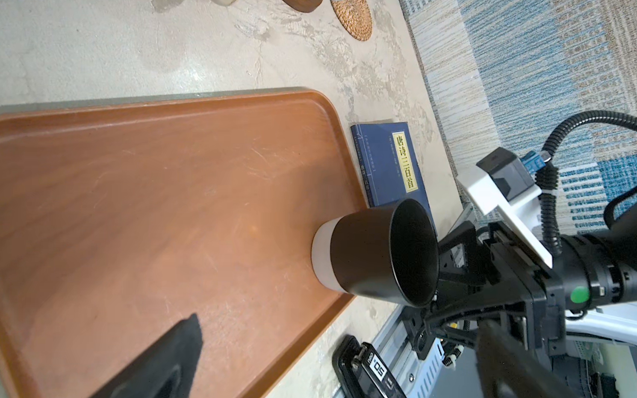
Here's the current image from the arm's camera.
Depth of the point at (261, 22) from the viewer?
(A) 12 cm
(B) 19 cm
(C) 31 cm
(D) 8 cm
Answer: (C)
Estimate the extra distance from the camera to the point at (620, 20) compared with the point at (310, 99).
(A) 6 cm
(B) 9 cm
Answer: (B)
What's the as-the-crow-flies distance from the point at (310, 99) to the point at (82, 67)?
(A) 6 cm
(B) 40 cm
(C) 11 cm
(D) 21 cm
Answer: (D)
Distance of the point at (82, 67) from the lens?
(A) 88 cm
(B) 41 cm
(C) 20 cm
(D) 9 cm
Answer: (C)
